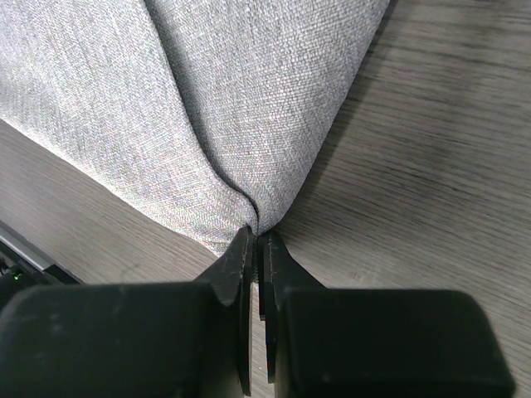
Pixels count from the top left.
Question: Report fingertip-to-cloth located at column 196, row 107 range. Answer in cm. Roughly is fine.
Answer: My estimate: 6 centimetres.

